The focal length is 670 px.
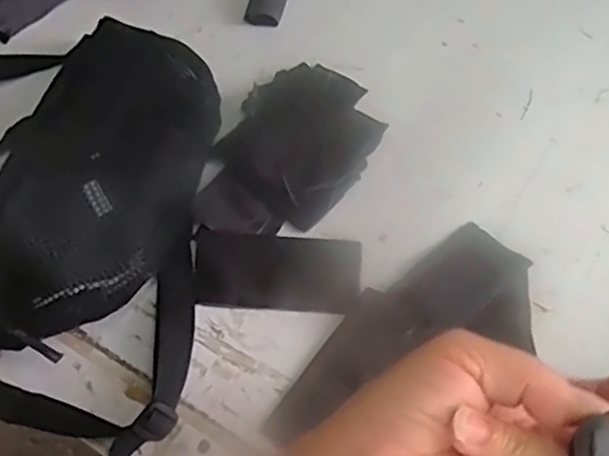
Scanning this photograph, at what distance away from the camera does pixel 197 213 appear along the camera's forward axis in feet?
1.60

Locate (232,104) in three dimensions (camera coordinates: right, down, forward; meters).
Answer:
(-0.060, -0.102, 0.552)

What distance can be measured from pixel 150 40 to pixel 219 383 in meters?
0.26

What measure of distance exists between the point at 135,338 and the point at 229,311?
0.07 m

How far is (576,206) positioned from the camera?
476 millimetres

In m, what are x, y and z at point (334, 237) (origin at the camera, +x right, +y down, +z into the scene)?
(0.022, 0.007, 0.482)

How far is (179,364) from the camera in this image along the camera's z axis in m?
0.43

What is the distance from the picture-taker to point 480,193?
490 mm

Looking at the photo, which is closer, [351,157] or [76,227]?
[76,227]

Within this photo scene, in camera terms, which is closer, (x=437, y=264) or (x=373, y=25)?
(x=437, y=264)

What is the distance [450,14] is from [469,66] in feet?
0.21

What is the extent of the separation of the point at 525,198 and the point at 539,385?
28.1cm

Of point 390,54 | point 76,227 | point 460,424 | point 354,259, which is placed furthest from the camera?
point 390,54

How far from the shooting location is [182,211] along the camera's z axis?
483 mm

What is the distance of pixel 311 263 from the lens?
47.6cm

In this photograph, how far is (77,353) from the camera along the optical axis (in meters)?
0.46

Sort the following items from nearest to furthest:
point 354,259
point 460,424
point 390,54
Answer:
point 460,424
point 354,259
point 390,54

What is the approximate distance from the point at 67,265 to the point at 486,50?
0.38 meters

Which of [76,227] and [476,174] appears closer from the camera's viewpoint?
[76,227]

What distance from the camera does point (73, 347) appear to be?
45.9cm

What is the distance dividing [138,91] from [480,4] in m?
0.31

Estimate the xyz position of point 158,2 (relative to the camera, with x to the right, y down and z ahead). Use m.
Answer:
(-0.137, -0.211, 0.626)

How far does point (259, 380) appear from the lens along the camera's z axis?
17.20 inches
